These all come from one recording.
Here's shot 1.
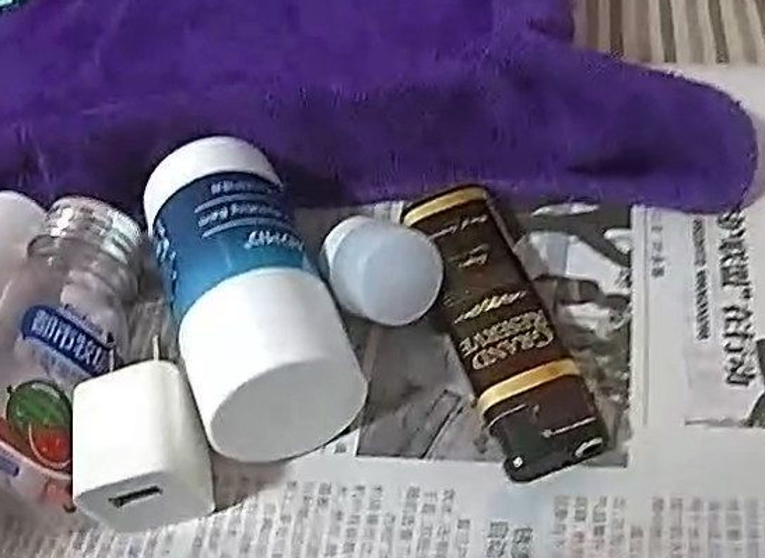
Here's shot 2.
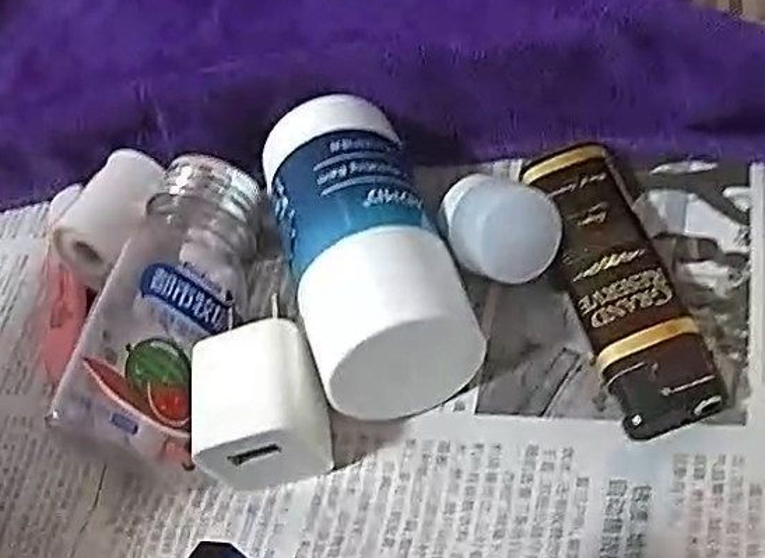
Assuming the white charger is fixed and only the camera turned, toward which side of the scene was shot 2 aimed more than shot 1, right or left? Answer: left
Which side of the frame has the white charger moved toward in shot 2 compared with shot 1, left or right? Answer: right
